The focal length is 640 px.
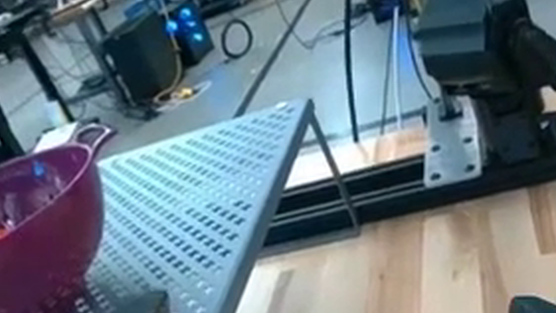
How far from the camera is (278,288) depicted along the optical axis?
0.554 metres

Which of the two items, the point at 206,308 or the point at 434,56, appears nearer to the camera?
the point at 206,308

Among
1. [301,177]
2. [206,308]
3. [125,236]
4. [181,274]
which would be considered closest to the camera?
[206,308]

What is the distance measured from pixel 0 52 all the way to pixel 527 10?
4.137m

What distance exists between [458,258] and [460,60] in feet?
0.497

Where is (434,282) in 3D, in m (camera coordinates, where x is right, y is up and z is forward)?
(0.118, -0.095, 0.476)

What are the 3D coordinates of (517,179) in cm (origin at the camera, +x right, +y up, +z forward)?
(20.2, -2.0, 53.8)

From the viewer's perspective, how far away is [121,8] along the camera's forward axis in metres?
4.822

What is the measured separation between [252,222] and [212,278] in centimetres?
5.0

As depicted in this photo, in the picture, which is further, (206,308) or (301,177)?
(301,177)

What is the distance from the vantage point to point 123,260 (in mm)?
403

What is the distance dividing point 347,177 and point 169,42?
402.7cm

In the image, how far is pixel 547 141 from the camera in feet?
1.787

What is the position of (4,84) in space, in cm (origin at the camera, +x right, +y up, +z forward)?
(-182.3, 47.5, 433.3)

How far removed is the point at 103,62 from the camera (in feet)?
13.924

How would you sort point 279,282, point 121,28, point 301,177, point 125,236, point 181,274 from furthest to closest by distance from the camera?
point 121,28 > point 301,177 > point 279,282 > point 125,236 > point 181,274

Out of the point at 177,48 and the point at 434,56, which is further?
the point at 177,48

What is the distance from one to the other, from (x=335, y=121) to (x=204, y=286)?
2.769 meters

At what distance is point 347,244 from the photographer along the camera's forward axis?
571 millimetres

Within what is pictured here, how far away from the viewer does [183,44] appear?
487.0 cm

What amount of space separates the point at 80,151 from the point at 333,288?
238mm

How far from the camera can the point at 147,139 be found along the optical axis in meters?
3.855

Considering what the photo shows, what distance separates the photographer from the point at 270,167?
436mm
